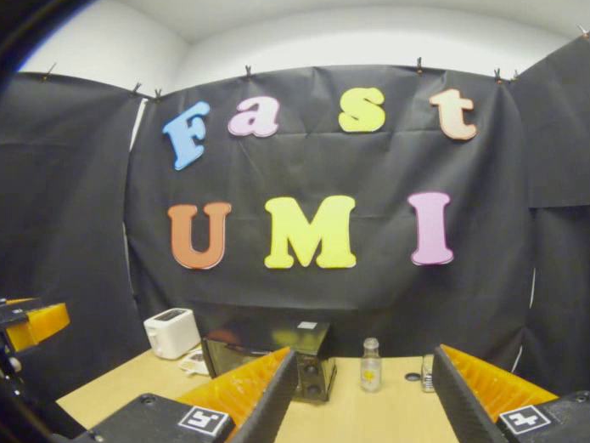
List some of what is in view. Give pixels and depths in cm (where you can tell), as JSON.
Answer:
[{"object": "oven", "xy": [256, 351]}, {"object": "bottle", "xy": [370, 365], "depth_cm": 60.2}]

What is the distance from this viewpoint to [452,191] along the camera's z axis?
35.99 inches

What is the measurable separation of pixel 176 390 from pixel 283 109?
1.296 m

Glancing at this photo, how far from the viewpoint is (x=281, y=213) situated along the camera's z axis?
3.516 feet

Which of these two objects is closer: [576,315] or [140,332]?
[576,315]

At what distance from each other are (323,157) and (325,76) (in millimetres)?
521

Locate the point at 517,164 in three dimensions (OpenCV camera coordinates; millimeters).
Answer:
(924, -317, 848)

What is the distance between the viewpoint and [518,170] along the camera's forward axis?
84.4 centimetres

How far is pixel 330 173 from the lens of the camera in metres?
1.069

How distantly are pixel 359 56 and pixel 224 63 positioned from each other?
0.751 meters

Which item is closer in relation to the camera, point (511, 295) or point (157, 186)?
point (511, 295)

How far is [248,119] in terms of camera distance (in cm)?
117.0

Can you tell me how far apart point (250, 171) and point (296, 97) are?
0.453 m

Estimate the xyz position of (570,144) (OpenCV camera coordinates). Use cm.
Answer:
(93.3, -36.4, 54.5)

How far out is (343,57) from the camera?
3.959 ft

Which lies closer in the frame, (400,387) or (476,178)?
(400,387)

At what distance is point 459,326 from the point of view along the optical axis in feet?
2.741

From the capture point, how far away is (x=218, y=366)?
0.639 m
